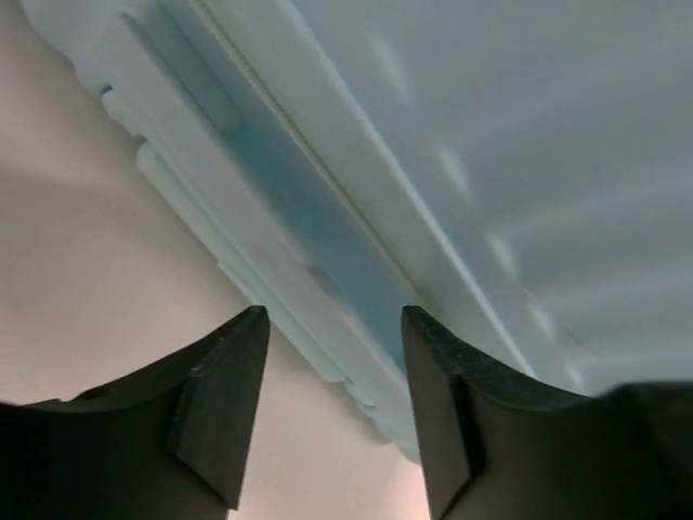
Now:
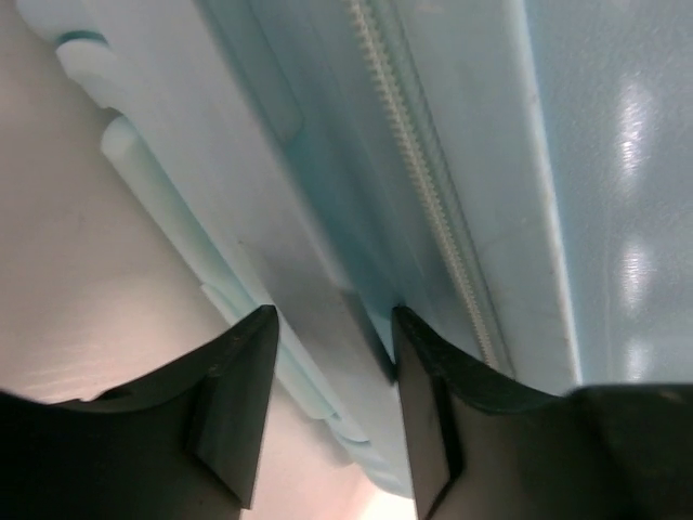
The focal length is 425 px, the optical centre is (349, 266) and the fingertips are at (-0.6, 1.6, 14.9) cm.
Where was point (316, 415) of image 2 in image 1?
[332, 378]
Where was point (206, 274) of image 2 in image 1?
[220, 253]
